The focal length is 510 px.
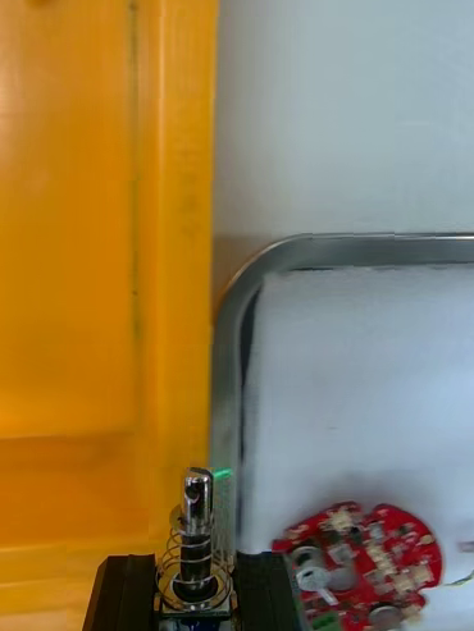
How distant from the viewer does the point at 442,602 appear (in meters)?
0.30

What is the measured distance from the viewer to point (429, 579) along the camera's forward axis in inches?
10.53

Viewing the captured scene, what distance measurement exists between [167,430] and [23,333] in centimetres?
8.7

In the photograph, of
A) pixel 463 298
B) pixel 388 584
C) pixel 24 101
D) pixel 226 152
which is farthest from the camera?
pixel 388 584

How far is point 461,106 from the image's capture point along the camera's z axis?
0.22 m

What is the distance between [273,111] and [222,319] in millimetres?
86

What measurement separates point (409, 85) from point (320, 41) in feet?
0.14

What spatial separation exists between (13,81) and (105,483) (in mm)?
157

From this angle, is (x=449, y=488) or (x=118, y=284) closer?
(x=118, y=284)

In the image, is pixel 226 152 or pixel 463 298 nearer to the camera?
pixel 226 152

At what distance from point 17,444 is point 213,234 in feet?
0.42

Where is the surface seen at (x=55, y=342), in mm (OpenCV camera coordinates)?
(-78, 12, 210)

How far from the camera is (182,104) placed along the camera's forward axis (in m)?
0.13

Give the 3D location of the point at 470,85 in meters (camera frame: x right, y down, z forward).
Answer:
(0.097, -0.096, 0.220)

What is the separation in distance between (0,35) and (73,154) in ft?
0.15

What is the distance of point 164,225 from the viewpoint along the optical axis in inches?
5.60

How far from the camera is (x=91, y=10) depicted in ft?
0.59

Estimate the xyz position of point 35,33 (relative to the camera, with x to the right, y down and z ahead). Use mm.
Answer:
(-73, -102, 178)

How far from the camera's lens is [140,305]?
8.34 inches

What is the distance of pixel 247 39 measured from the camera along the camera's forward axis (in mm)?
196

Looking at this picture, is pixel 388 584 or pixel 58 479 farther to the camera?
pixel 388 584

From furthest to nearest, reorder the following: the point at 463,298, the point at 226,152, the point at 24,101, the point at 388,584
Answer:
the point at 388,584 → the point at 463,298 → the point at 226,152 → the point at 24,101

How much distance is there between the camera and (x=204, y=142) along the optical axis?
0.14 metres
